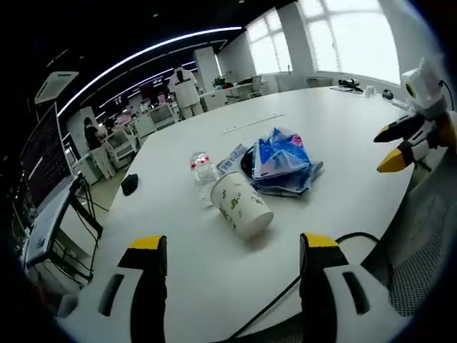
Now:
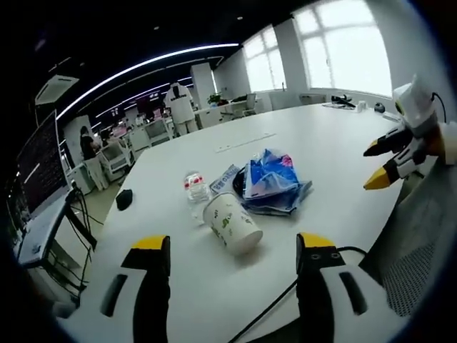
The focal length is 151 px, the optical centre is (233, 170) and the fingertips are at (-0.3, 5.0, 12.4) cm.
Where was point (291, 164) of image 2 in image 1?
[301, 144]
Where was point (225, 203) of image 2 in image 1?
[233, 182]
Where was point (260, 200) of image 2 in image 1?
[270, 180]
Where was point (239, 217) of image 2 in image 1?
[249, 197]
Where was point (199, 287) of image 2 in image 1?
[207, 272]
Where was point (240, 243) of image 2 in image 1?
[250, 225]
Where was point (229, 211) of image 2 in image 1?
[238, 190]
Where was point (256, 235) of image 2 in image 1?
[267, 217]
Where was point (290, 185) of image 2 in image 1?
[301, 165]
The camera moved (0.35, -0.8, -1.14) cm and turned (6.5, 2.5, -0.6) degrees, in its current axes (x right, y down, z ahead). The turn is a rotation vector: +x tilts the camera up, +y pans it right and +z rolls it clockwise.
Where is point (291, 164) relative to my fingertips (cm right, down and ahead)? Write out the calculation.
Same point in image 1: (301, 144)
Lens distortion: small
With the camera's turn undone = (301, 144) rotated by (-6.5, -2.5, 0.6) degrees = (293, 162)
Shift in x = 293 - 291 = 2 px, too small to triangulate
Depth: about 32.9 cm
Right of the camera: about 13.4 cm
Down from the camera: about -1.3 cm
From the fingertips = (right, down, depth) - fingertips = (13.4, -1.3, 32.9) - (-0.3, 5.0, 12.4) = (13.7, -6.3, 20.5) cm
Is that point where the fingertips would close? no
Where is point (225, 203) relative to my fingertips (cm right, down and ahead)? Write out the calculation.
Same point in image 1: (233, 182)
Lens distortion: small
With the camera's turn undone = (233, 182) rotated by (-6.5, -2.5, 0.6) degrees = (226, 199)
Shift in y = 199 - 203 = -4 px, too small to triangulate
Depth: about 22.0 cm
Right of the camera = (x - centre x) * depth / focal length = (225 - 233) * 22.0 / 151 = -1.2 cm
Down from the camera = (y - centre y) * depth / focal length = (203 - 170) * 22.0 / 151 = 4.8 cm
From the fingertips = (right, down, depth) - fingertips = (-1.2, 4.8, 22.0) - (-0.3, 5.0, 12.4) = (-0.9, -0.2, 9.6) cm
Is that point where the fingertips would close? no
